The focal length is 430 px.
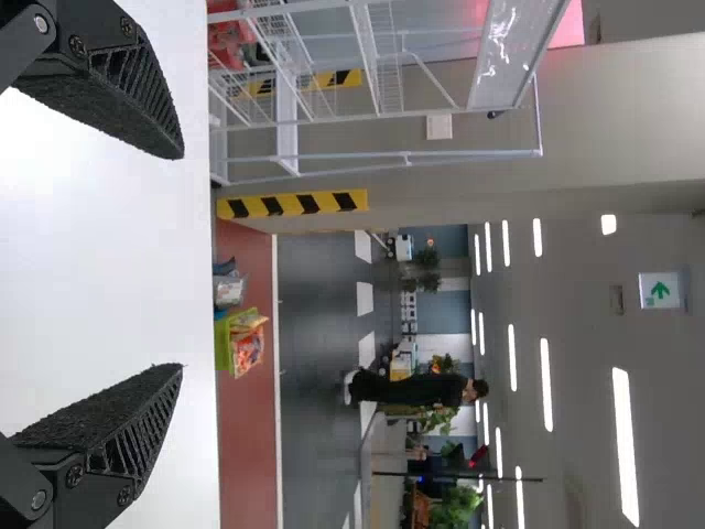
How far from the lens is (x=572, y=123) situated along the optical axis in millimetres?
1973

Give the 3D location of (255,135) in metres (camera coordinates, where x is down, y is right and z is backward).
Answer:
(-0.647, -0.499, -2.229)

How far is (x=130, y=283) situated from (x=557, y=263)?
18.919 feet

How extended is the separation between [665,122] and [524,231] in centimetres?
538.1

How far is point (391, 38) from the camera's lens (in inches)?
76.53

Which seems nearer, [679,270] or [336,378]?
[679,270]

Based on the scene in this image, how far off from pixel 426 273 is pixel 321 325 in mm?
7830

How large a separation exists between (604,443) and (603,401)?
1.390 ft

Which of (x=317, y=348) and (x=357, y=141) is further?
(x=317, y=348)

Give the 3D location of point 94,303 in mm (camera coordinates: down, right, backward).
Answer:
(35, -210, -350)

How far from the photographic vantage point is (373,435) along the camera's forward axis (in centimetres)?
713.1

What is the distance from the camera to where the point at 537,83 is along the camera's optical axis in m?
2.004

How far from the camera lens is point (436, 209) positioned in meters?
2.310

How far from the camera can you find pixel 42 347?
301mm

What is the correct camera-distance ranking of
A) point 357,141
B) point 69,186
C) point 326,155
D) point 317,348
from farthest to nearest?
point 317,348 > point 357,141 > point 326,155 > point 69,186

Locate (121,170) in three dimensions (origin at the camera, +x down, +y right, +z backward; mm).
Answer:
(-82, -208, -389)

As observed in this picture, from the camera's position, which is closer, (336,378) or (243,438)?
(243,438)

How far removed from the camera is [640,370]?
3383 mm

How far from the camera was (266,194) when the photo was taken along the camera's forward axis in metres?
2.218

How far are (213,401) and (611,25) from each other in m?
4.832

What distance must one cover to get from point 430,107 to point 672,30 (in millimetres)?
2435

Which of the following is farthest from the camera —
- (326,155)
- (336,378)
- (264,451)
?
(336,378)

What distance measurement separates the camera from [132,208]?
1.318ft
